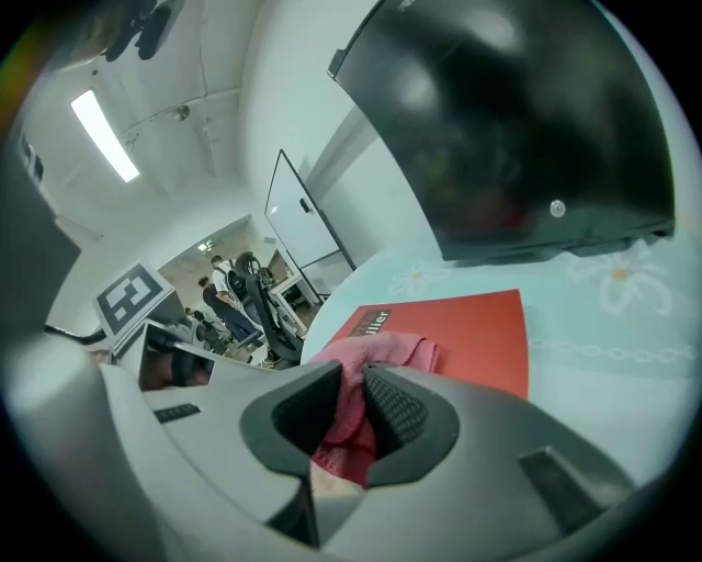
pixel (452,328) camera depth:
0.15 meters
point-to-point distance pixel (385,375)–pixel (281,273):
3.65 meters
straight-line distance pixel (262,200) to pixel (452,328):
2.82 meters
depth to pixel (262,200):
2.20 meters
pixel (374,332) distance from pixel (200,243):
3.34 meters
